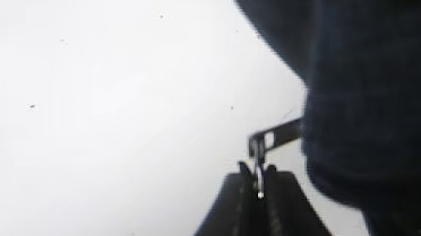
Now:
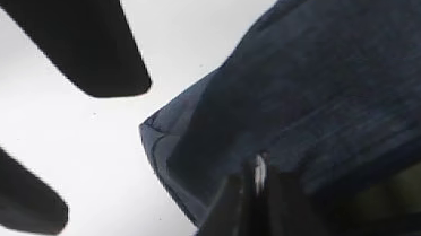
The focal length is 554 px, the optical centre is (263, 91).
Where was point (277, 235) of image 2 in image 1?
on the gripper
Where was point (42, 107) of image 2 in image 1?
[103, 2]
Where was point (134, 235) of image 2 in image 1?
[203, 189]
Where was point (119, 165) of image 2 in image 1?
[193, 88]
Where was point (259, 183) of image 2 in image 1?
on the gripper
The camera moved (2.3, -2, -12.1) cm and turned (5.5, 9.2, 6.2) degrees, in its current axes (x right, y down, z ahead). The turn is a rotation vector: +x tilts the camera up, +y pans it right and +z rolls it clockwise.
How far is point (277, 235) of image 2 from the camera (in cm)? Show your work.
Same point in image 1: it moves with the camera, so can't triangulate
Depth: about 9.0 cm
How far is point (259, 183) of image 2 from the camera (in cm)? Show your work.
Same point in image 1: it moves with the camera, so can't triangulate
Depth: about 11.0 cm
